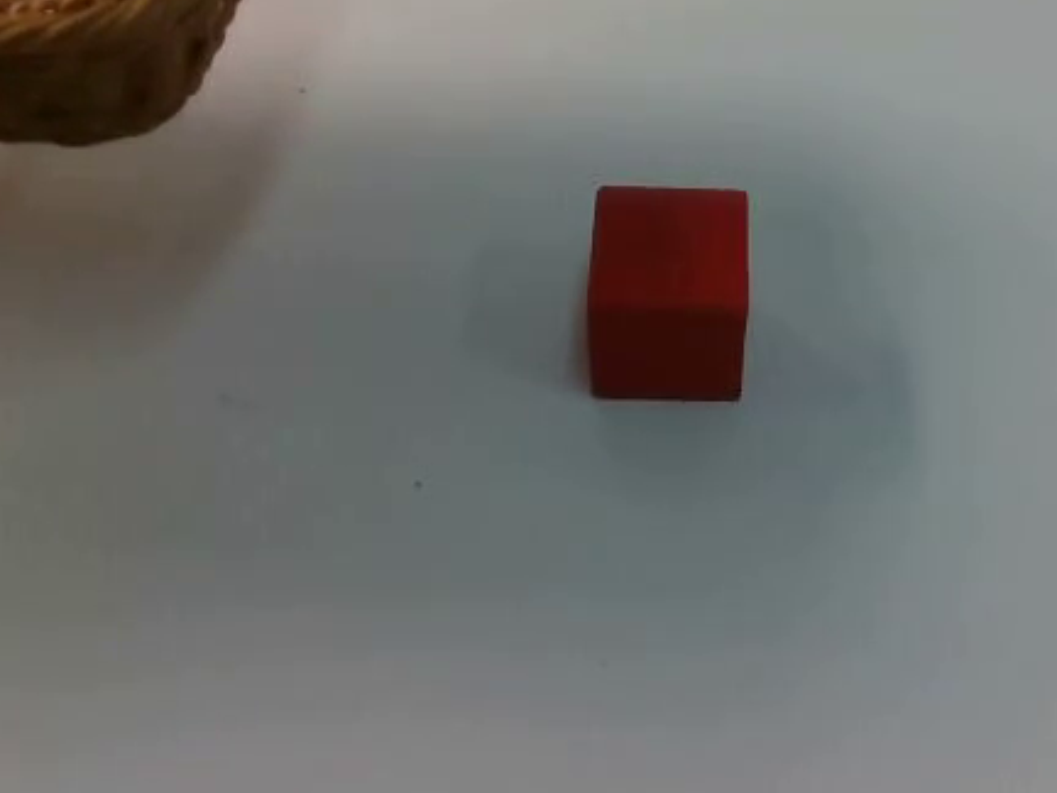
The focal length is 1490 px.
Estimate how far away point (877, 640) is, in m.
0.42
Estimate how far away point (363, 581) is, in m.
0.43
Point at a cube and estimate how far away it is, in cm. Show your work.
Location: (669, 292)
Edge pixels: (667, 189), (667, 400)
Span in the image = 400 - 189 = 211 px
Actual span ≈ 6.7 cm
Depth = focal length * actual span / span in the image = 1490 * 6.7 / 211 = 47.3 cm
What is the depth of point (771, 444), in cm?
47.1
